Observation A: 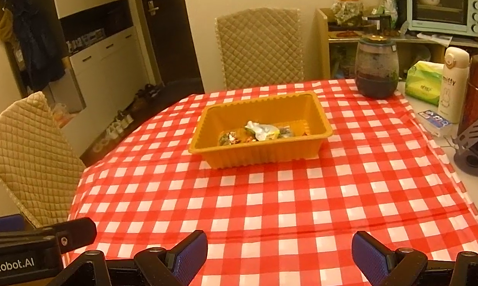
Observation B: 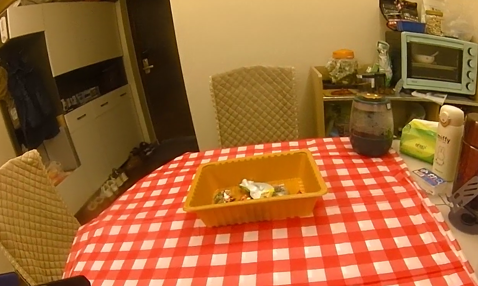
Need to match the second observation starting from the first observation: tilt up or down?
up
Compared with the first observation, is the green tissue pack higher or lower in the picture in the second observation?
lower
